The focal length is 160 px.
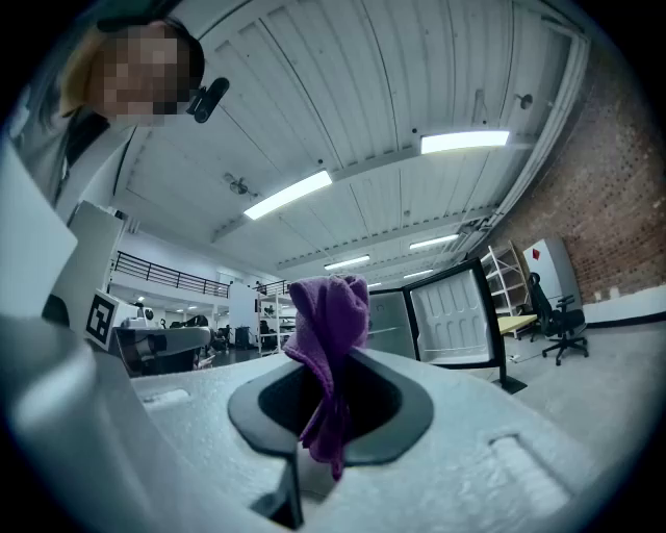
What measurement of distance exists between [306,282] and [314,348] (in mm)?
40

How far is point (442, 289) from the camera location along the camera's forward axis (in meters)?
0.648

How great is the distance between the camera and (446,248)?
156.48 inches

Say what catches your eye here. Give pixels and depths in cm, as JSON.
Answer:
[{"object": "cloth", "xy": [328, 344], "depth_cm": 9.1}]

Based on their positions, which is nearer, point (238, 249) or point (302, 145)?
point (302, 145)

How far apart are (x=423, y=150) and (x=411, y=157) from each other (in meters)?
0.260

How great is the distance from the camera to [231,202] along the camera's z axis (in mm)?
1988

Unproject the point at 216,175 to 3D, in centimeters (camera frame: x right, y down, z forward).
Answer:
(-146.0, -113.8, 153.7)

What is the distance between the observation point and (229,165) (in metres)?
1.462

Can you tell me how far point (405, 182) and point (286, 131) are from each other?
5.753 ft

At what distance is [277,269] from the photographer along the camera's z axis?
13.582 ft

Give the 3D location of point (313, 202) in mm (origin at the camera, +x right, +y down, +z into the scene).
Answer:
(-315, -981, 2297)

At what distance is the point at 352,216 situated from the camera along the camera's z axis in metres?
2.736

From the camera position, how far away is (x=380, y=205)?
2.546m

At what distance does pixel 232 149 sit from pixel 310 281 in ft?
6.783

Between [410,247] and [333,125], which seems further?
[410,247]

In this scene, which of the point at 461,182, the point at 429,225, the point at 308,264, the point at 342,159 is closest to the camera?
the point at 342,159

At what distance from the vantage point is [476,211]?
270.1 centimetres
